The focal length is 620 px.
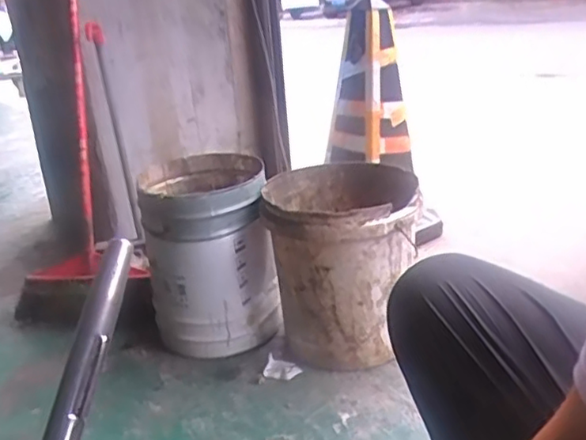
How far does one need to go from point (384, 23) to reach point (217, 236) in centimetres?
95.5

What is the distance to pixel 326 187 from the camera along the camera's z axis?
1.271 metres

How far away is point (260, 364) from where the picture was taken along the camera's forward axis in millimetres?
1207

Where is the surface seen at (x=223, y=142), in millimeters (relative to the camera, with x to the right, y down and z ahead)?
(-201, -223, 1797)

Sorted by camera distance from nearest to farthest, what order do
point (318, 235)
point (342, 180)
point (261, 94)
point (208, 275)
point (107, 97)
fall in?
1. point (318, 235)
2. point (208, 275)
3. point (342, 180)
4. point (107, 97)
5. point (261, 94)

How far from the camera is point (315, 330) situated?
1157 mm

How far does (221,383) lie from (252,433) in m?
0.154

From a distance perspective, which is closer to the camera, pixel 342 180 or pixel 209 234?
pixel 209 234

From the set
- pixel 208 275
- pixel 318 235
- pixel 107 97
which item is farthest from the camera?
pixel 107 97

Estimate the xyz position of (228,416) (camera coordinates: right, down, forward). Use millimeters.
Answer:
(-109, 332, 1049)

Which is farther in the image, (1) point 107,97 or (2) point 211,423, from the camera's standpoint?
(1) point 107,97

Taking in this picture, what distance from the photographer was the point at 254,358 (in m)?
1.217

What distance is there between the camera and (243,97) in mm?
1757

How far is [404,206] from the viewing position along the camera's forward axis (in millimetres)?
1063

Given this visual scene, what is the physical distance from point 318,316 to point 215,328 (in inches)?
7.93

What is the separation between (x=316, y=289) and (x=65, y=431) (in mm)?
905

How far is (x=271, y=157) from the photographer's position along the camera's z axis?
184.8cm

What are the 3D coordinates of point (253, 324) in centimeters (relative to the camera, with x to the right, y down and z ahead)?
(-7.8, 20.6, 122.7)

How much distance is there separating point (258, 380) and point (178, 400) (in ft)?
0.512

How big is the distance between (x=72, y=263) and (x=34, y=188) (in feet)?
4.065

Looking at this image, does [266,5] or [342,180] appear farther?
[266,5]

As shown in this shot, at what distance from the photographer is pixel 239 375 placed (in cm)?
117.1

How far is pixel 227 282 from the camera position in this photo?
3.799 feet
